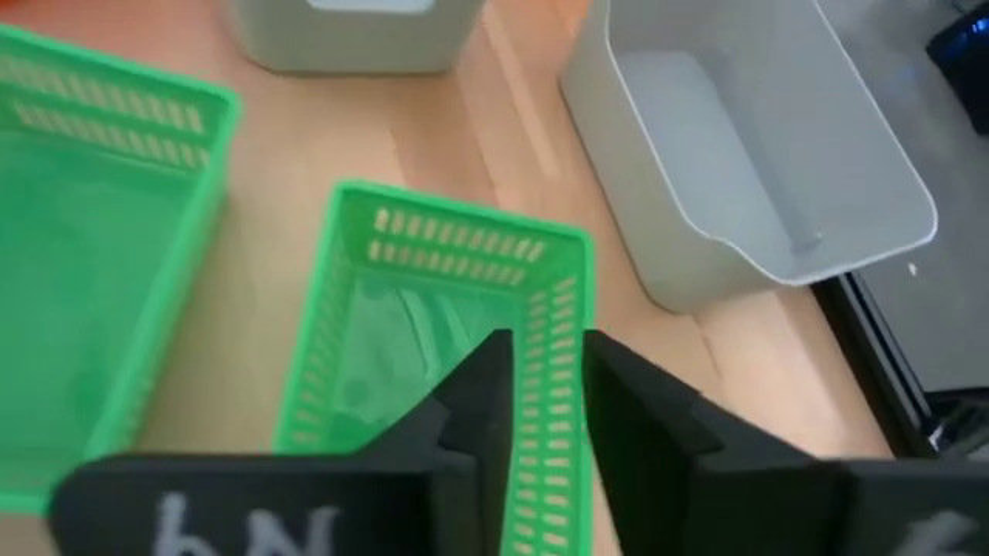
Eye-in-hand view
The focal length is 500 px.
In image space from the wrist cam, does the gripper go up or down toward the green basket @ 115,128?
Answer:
up
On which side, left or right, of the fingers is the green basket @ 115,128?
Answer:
left
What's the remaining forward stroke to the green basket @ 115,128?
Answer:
0.117 meters
